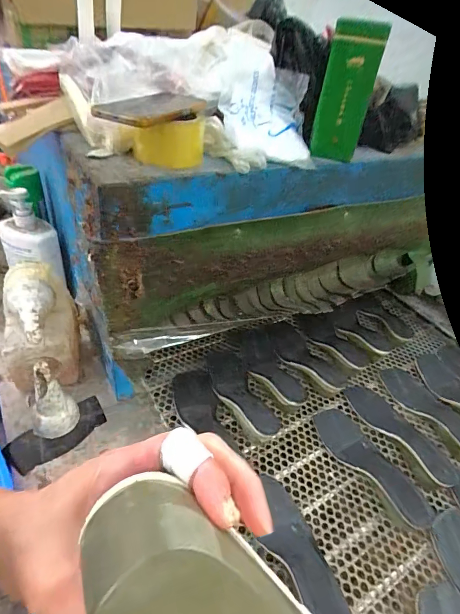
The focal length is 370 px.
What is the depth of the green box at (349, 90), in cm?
54.2
